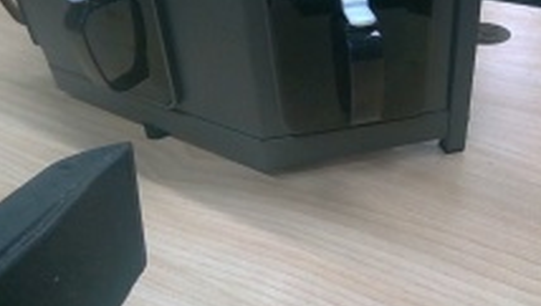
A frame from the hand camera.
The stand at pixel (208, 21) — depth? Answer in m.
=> 0.328
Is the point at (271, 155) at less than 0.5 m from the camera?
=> Yes
